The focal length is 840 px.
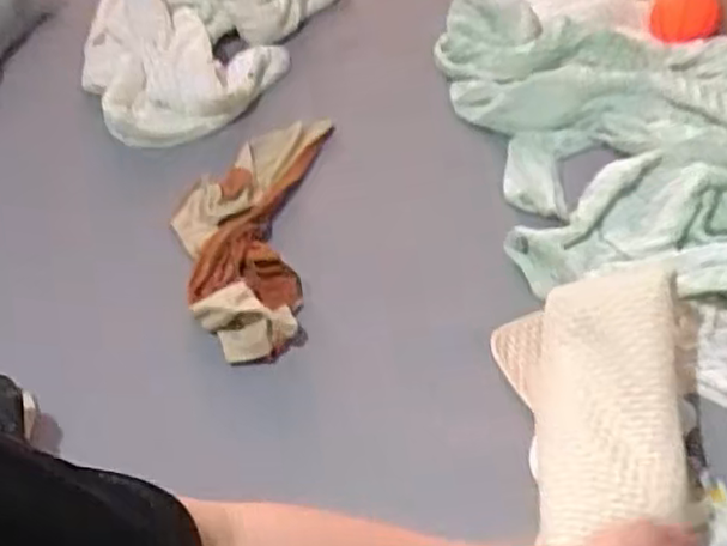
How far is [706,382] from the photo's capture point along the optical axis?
103.6 cm

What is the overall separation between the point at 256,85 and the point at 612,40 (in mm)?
612

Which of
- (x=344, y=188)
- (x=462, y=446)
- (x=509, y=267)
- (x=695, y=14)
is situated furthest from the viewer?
(x=695, y=14)

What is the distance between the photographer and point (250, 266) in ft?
4.029

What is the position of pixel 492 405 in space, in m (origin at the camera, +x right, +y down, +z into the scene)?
(0.177, 0.184, 1.164)

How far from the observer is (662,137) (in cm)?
125.5

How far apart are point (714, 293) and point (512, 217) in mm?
363

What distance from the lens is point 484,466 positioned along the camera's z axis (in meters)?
1.124

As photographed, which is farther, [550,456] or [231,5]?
[231,5]

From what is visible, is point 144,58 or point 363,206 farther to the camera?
point 144,58

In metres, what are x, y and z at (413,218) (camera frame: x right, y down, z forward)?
(0.080, -0.088, 1.395)

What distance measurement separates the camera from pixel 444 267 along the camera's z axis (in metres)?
1.337

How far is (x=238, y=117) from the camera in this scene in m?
1.529

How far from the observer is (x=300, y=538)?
0.425 m

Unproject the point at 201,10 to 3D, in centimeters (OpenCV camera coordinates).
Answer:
(-30.8, -49.5, 160.0)

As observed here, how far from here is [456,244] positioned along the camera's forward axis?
1.358m

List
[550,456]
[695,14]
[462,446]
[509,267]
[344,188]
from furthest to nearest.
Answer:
[695,14] → [344,188] → [509,267] → [462,446] → [550,456]

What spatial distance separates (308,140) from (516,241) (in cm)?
38.1

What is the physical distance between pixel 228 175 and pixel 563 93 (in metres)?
0.566

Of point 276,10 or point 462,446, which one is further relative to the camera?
point 276,10

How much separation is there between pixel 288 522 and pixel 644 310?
682mm

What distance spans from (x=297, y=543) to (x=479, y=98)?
46.30 inches

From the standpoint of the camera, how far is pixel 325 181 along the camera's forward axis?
4.677 feet
